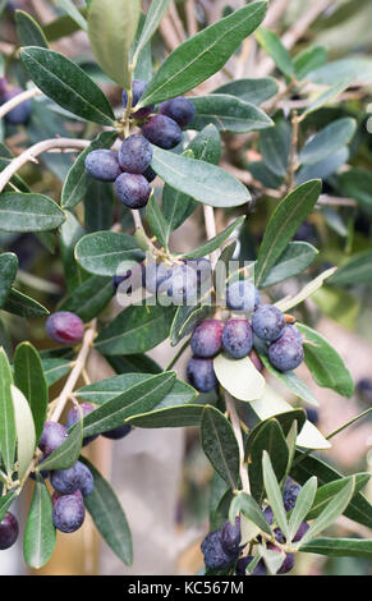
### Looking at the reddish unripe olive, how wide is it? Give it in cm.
1.5

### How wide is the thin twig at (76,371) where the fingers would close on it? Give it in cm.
0.4

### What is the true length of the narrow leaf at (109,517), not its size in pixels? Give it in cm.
5.7

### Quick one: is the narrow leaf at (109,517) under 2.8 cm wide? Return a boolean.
true

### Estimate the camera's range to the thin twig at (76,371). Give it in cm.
47.6

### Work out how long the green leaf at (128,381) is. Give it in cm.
5.3

